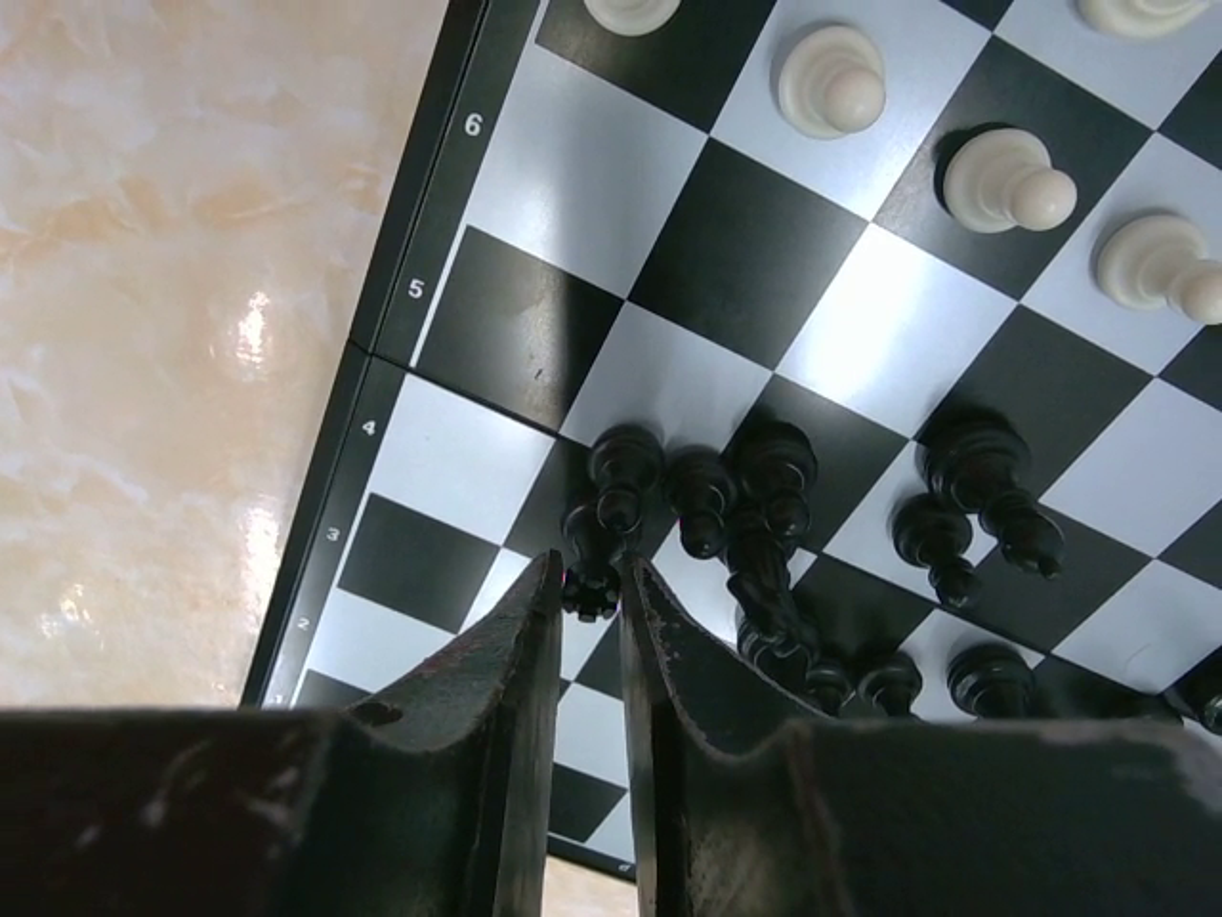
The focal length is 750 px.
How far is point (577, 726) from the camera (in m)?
0.20
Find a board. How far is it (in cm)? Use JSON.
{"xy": [617, 243], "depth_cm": 13.3}
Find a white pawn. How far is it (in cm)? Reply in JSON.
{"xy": [1003, 186], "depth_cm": 11.3}
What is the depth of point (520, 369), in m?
0.15
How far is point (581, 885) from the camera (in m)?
0.27
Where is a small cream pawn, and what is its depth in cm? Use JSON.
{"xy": [829, 86], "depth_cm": 11.1}
